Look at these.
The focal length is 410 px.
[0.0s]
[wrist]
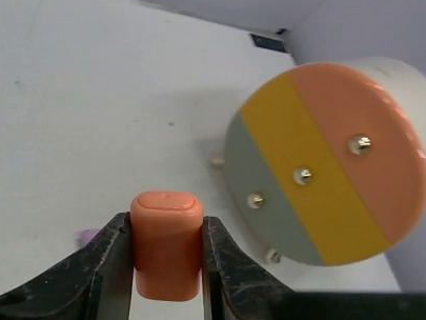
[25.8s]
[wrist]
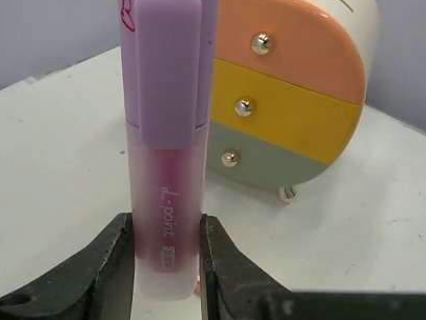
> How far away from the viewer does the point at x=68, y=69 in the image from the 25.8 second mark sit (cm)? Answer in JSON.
{"estimate_cm": 70.2}
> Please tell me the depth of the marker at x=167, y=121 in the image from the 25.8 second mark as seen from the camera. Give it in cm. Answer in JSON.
{"estimate_cm": 10.9}
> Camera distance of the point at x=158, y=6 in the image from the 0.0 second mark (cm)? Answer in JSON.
{"estimate_cm": 72.0}
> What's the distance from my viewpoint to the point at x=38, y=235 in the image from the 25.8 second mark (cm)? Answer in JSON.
{"estimate_cm": 45.0}
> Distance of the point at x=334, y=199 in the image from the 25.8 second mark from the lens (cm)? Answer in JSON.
{"estimate_cm": 56.7}
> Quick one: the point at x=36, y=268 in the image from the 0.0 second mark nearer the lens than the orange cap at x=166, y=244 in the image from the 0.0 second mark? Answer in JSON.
{"estimate": false}
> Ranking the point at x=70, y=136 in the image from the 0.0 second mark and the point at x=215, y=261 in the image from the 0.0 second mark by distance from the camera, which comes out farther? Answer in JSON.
{"estimate": "point at x=70, y=136 in the image from the 0.0 second mark"}
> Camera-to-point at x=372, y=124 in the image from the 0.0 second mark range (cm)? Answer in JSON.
{"estimate_cm": 42.5}
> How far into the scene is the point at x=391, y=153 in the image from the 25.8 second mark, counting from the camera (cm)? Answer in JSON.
{"estimate_cm": 66.1}
